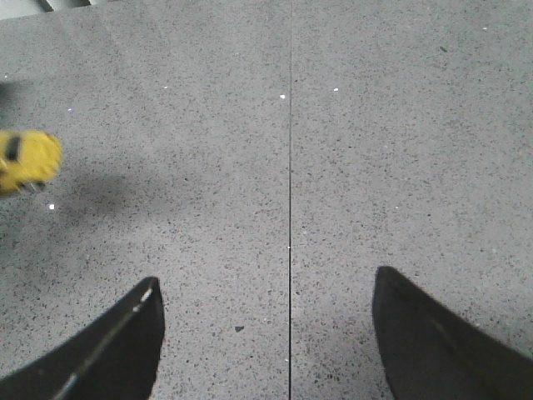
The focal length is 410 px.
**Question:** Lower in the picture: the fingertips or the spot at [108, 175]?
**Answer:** The fingertips

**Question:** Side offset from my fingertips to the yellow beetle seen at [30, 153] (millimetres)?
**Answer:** Left: 183 millimetres

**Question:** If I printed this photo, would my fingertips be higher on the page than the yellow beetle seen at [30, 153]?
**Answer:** No

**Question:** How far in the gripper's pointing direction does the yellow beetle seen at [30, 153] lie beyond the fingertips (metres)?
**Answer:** 0.207 metres

